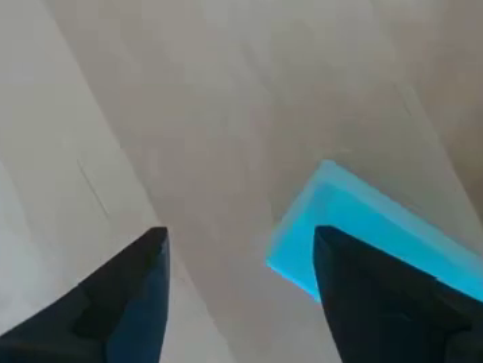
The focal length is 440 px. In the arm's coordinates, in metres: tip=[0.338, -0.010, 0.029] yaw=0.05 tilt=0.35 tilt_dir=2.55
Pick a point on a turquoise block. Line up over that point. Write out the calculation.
Turquoise block: pixel (339, 203)
Going straight down, the gripper lands at: (267, 219)
Gap right in the picture: about 0.022 m
Gap up in the picture: about 0.010 m
Picture right, in the arm's axes = (cos(yaw), sin(yaw)) = (cos(0.05), sin(0.05)) = (0.999, 0.050)
Picture up, in the arm's axes = (-sin(yaw), cos(yaw)) = (-0.050, 0.999)
Move = gap right * picture right + gap up * picture up = 0.022 * (0.999, 0.050) + 0.010 * (-0.050, 0.999) = (0.021, 0.011) m
Goal = tip + move = (0.338, -0.010) + (0.021, 0.011) = (0.359, 0.001) m
Length of the move = sqrt(0.021^2 + 0.011^2) = 0.024 m
Lined up before moving (within 0.02 m)? 0.024 >= 0.02, so no
